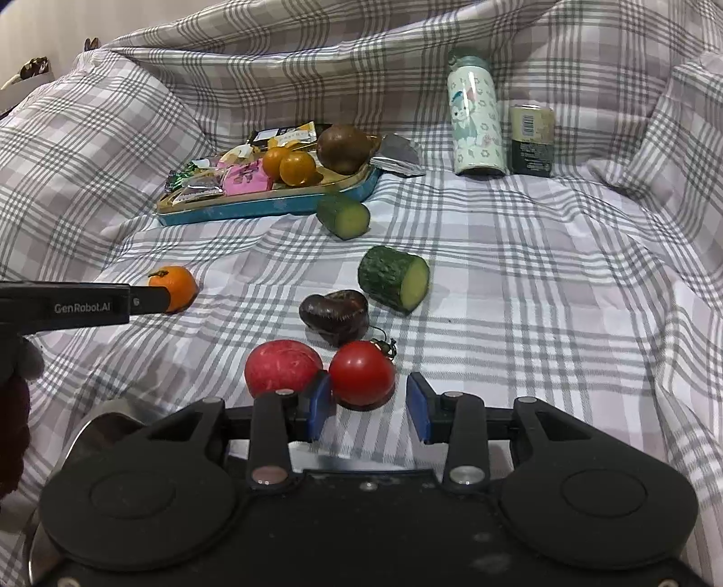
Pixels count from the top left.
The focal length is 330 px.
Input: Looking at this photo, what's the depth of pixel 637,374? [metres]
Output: Roughly 0.157 metres.
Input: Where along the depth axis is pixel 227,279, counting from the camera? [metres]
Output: Approximately 0.271 metres.
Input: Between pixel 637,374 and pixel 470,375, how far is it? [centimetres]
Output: Just about 11.2 centimetres.
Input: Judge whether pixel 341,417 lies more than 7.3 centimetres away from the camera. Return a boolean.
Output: True
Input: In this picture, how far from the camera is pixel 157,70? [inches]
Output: It's 16.4 inches away.
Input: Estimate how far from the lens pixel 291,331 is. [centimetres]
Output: Its depth is about 22.3 centimetres.
